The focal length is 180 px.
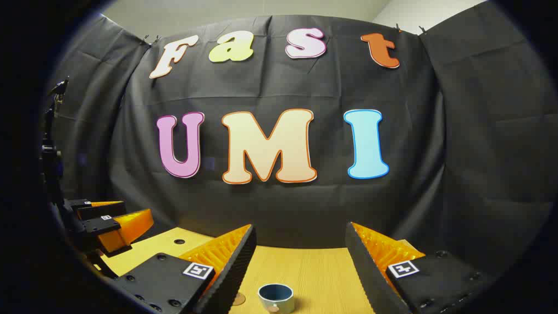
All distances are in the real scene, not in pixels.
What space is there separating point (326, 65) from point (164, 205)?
109.2 centimetres

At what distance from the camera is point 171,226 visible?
30.19 inches

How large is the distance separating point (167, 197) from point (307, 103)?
81.8 cm

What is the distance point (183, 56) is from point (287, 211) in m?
0.952

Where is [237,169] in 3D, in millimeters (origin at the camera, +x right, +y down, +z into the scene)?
(-165, 58, 689)

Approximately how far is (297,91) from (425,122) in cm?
60.3

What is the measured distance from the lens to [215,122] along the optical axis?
0.689 metres

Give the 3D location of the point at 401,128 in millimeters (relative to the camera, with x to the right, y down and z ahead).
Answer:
(504, -132, 597)

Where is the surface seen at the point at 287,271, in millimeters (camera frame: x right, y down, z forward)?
(13, 447, 488)

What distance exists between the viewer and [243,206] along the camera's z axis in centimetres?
69.7

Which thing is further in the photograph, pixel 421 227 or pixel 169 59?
pixel 169 59

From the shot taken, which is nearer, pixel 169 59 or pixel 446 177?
pixel 446 177

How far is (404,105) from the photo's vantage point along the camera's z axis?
59.5cm

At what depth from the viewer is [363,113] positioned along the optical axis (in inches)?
24.52

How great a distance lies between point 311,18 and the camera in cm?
67.4

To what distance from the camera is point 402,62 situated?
23.46 inches

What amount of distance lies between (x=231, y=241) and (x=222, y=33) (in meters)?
1.012

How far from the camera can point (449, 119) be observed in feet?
1.703

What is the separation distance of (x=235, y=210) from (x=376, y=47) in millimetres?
1108

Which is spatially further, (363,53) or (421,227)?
(363,53)

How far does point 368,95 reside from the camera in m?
0.624
